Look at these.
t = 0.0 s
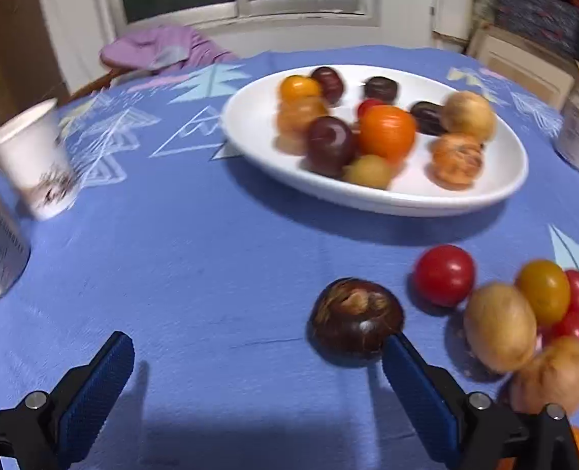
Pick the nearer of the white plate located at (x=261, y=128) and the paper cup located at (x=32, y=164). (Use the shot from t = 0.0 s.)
the paper cup

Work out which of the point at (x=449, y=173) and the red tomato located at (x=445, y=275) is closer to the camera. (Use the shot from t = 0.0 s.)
the red tomato located at (x=445, y=275)

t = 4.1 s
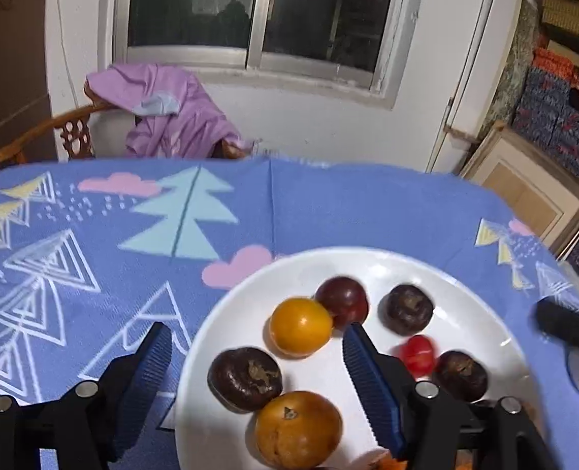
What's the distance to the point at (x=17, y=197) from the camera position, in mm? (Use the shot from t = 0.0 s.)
roughly 234 mm

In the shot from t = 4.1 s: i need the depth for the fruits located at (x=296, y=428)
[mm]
roughly 123 mm

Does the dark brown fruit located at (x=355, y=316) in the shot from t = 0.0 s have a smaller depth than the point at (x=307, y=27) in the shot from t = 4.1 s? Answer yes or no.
yes

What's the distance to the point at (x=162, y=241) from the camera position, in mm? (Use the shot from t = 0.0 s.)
roughly 184 mm

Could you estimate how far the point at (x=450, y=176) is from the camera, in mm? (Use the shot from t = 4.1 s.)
roughly 516 mm

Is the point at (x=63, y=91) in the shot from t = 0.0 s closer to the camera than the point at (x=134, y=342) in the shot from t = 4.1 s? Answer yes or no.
no

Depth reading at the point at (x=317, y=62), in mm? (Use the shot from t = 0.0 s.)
roughly 424 mm

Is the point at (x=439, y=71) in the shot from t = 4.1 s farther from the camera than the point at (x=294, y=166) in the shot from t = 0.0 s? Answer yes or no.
yes

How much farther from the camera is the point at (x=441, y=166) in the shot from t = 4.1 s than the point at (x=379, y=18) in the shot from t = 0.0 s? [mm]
286 mm

